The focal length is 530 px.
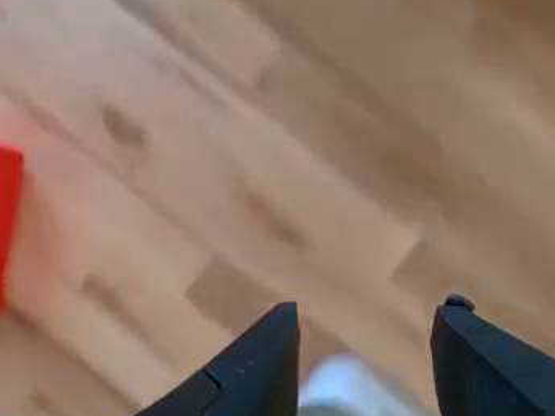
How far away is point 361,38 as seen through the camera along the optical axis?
1.049 feet

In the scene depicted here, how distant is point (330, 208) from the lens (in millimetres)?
333

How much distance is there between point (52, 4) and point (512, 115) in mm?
301

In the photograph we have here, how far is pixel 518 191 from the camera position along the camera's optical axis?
0.308 meters

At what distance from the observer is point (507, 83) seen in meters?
0.304

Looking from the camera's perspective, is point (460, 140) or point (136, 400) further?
point (136, 400)

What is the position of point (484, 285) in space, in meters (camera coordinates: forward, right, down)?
(0.317, 0.130, 0.049)

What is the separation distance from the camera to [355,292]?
1.100 ft

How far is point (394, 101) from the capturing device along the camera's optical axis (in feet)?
1.046

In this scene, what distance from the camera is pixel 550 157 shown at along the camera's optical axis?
0.992 ft

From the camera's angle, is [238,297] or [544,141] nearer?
[544,141]

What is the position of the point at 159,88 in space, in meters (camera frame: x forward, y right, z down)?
(0.350, -0.075, -0.077)

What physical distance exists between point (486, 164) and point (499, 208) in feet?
0.092

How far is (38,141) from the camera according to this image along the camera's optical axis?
0.373m

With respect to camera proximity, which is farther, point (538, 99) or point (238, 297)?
point (238, 297)

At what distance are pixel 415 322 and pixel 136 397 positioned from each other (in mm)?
204

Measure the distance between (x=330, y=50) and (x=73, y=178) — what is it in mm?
192

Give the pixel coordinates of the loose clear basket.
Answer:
(348, 402)
